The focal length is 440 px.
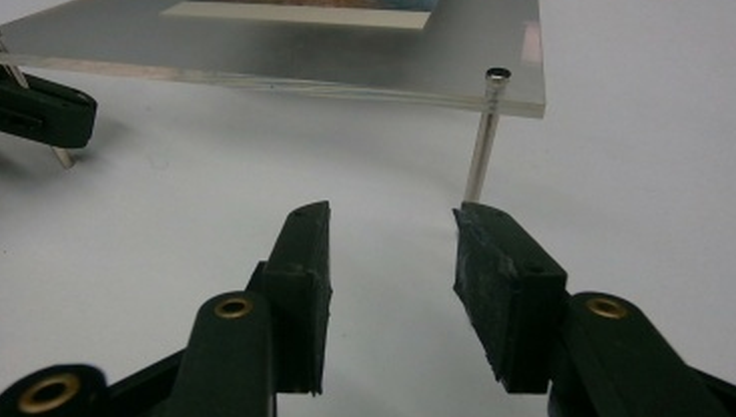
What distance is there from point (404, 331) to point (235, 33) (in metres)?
0.140

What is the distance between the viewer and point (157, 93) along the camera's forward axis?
0.886 feet

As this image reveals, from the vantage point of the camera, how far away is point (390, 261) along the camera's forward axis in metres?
0.179

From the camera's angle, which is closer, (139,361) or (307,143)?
(139,361)

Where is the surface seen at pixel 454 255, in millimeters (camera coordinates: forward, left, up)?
(179, -35, -19)

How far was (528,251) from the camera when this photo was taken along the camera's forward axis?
3.07 inches

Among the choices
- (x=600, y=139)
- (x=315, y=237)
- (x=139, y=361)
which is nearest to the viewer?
(x=315, y=237)

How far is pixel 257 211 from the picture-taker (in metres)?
0.201

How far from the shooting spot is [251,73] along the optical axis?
152 millimetres

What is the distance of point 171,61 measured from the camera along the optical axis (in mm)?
162

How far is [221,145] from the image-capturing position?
0.233m

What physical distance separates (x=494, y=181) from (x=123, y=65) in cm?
16.2

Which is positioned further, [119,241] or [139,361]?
[119,241]

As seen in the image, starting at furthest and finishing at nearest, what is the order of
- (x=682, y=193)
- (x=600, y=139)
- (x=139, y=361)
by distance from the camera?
(x=600, y=139) → (x=682, y=193) → (x=139, y=361)

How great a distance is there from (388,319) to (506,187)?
8.5cm

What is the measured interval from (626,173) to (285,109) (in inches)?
6.98

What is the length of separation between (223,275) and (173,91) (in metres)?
0.150

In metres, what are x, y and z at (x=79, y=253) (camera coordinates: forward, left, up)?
(0.192, 0.130, -0.020)

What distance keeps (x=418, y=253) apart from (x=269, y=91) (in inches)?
5.73

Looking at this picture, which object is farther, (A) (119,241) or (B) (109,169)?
(B) (109,169)

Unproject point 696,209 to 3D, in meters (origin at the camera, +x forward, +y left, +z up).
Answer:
(0.186, -0.139, 0.000)

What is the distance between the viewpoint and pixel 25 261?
191 mm

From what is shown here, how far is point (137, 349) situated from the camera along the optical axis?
0.526ft
